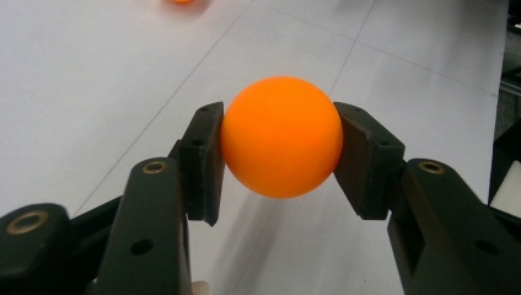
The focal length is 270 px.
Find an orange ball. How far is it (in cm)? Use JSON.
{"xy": [280, 130], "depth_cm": 6.7}
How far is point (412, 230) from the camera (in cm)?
6.9
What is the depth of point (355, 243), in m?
0.140
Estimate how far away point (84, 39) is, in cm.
19.5
